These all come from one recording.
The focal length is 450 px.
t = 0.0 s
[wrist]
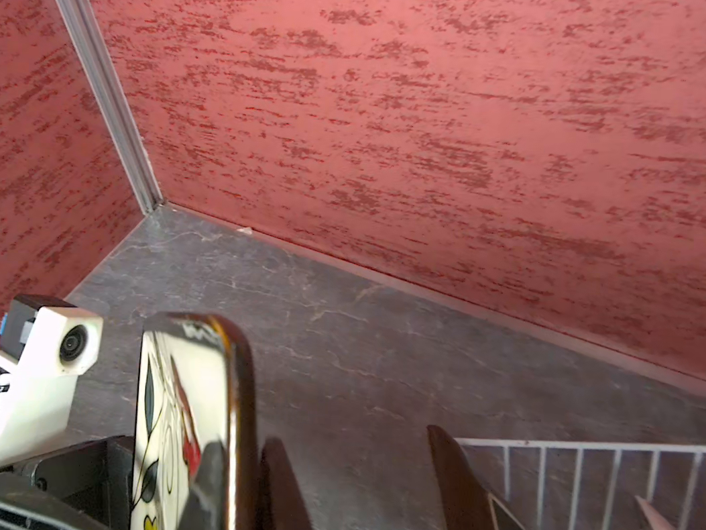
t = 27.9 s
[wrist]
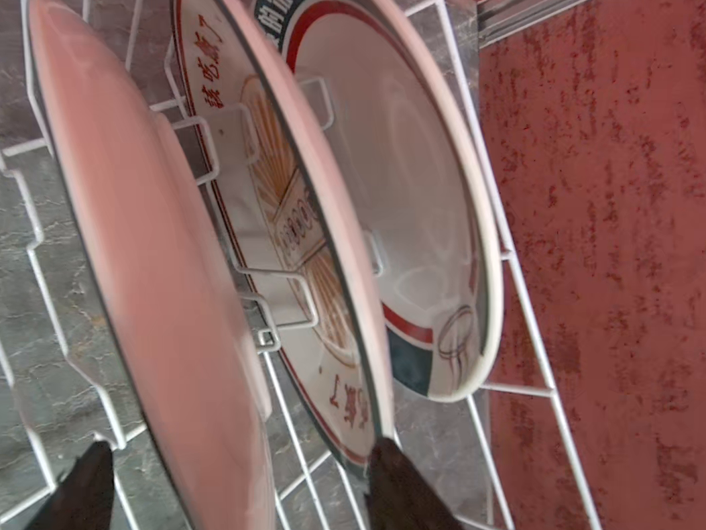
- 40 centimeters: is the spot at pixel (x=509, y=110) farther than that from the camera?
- yes
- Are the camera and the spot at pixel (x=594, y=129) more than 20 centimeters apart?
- yes
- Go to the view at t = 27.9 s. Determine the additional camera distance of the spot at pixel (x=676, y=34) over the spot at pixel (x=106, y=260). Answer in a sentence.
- Taking the spot at pixel (x=106, y=260) as the reference, the spot at pixel (x=676, y=34) is farther away by 38.0 centimeters.
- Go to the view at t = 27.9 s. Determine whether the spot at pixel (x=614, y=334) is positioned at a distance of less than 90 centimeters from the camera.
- yes
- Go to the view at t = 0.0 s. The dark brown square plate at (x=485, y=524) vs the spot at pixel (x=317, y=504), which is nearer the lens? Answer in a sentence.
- Of the dark brown square plate at (x=485, y=524) and the spot at pixel (x=317, y=504), nearest the camera position is the dark brown square plate at (x=485, y=524).
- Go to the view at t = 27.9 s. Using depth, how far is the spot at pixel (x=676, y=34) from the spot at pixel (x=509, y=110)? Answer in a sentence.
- A string stretched from the spot at pixel (x=676, y=34) to the spot at pixel (x=509, y=110) would measure 14.2 centimeters.
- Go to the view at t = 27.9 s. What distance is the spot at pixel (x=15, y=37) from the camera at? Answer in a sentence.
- Seen from the camera, the spot at pixel (x=15, y=37) lies at a depth of 19.6 centimeters.
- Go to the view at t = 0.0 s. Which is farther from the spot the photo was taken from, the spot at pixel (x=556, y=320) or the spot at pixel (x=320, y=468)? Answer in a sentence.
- Of the two, the spot at pixel (x=556, y=320) and the spot at pixel (x=320, y=468), the farther is the spot at pixel (x=556, y=320).
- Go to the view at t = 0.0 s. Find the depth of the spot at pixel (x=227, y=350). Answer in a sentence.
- The camera's distance to the spot at pixel (x=227, y=350) comes out to 8.5 centimeters.
